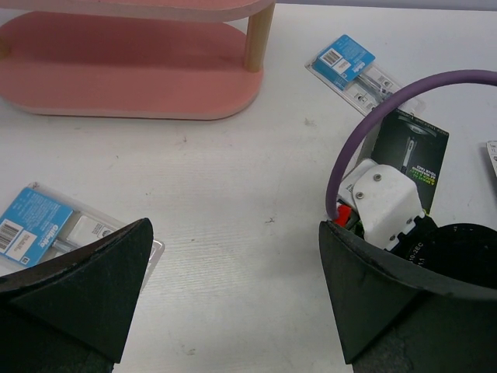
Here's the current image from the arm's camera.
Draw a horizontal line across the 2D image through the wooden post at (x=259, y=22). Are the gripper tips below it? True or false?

True.

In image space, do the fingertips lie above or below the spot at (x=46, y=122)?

The fingertips appear below the spot at (x=46, y=122) in the picture.

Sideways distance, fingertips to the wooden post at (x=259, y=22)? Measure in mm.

Looks like 16 mm right.

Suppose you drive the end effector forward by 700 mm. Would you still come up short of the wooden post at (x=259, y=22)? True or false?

false

